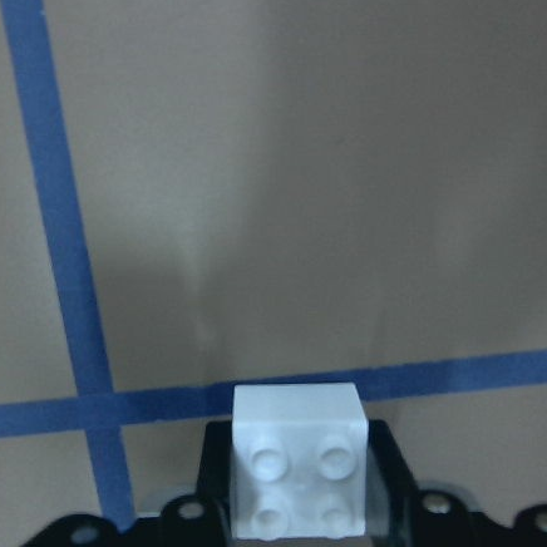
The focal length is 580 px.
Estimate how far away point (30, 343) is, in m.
0.159
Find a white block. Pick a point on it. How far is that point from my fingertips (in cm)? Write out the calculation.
Where the fingertips would meet: at (295, 456), depth: about 16.0 cm
White block: at (299, 433), depth: about 13.8 cm
Ahead = object depth - fingertip depth = 13.8 - 16.0 = -2.2 cm
Right of the fingertips: about -0.1 cm
Down from the fingertips: about -1.4 cm
Total distance = sqrt(ahead^2 + right^2 + down^2) = sqrt((-2.2)^2 + (-0.1)^2 + (-1.4)^2) = 2.6 cm
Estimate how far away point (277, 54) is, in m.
0.141
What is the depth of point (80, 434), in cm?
16.6
